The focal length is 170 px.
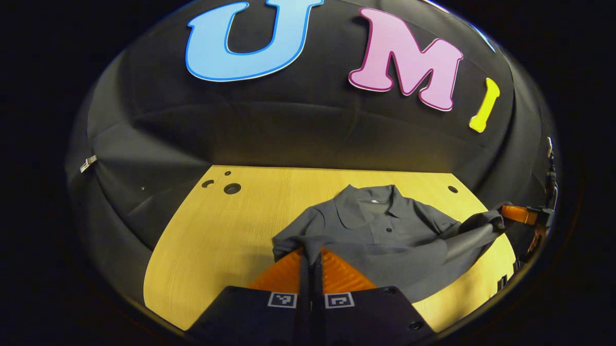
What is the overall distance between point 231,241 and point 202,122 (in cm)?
36.8

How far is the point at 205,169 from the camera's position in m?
0.548

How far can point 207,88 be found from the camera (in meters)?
0.303

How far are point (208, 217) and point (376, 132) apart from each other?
1.733 ft

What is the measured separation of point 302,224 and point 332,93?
0.353 m

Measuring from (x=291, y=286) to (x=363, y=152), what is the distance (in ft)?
1.628

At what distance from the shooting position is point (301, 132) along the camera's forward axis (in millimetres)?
442

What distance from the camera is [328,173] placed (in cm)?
56.0

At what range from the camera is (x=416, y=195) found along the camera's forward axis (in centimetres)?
46.4

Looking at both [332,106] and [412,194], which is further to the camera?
[412,194]

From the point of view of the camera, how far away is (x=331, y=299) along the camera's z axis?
0.060 m

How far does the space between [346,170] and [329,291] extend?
1.743 ft

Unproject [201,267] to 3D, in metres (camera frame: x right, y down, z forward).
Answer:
(-0.215, 0.212, 0.224)

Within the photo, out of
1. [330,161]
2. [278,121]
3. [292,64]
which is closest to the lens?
[292,64]

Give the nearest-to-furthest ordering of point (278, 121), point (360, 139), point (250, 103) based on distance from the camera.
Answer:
point (250, 103)
point (278, 121)
point (360, 139)

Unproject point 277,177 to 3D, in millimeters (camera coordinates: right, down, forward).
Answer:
(-99, 17, 527)

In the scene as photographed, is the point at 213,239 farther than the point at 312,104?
No

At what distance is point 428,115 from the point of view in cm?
37.3

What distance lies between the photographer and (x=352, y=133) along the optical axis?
44.7 cm

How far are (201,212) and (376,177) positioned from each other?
56.9cm

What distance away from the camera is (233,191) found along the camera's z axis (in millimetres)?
451

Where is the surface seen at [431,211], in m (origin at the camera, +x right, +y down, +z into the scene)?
(0.337, 0.119, 0.348)
